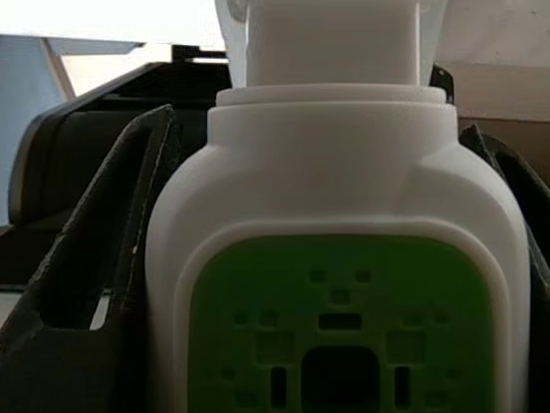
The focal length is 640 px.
The surface at x=389, y=238 has a depth from the camera of 8cm.
As far as I can tell, the surface at x=302, y=312 is 8cm from the camera.
The range from the camera to the surface at x=180, y=403 is 8cm.
Going straight from the surface at x=302, y=312 to the surface at x=492, y=322 covers 2cm.
The Euclidean distance from the surface at x=389, y=238 to the surface at x=180, y=403 measures 3cm.
The image puts the surface at x=456, y=261 at a depth of 8cm.
Straight-line distance, the surface at x=334, y=287 to the surface at x=266, y=220: 1cm.
From the viewpoint of this photo, the surface at x=334, y=287 is 8cm away.
